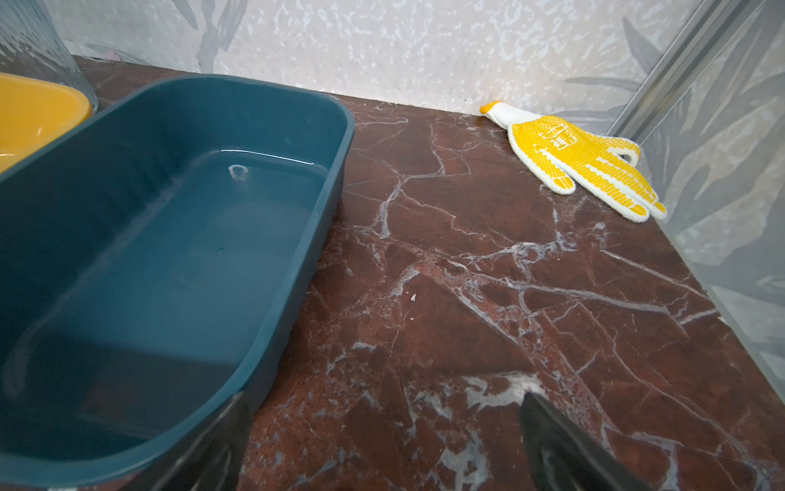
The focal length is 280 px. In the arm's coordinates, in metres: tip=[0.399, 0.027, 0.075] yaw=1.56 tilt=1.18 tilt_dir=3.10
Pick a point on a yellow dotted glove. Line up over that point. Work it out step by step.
Yellow dotted glove: at (585, 162)
Where the gripper would land: (374, 438)
Error right in the image: about 0.233 m
Error up in the image: about 0.255 m
Image right, in the arm's axes = (cos(yaw), sin(yaw)) = (cos(1.56), sin(1.56)) = (0.011, 1.000)
Image up, in the arm's axes = (-sin(yaw), cos(yaw)) = (-1.000, 0.011)
Move = error right * image right + error up * image up = 0.233 * (0.011, 1.000) + 0.255 * (-1.000, 0.011) = (-0.252, 0.236) m
New position = tip + move = (0.399, 0.027) + (-0.252, 0.236) = (0.147, 0.263) m
Length of the move = sqrt((-0.252)^2 + 0.236^2) = 0.345 m
Lined up before moving (within 0.02 m)? 0.345 >= 0.02, so no
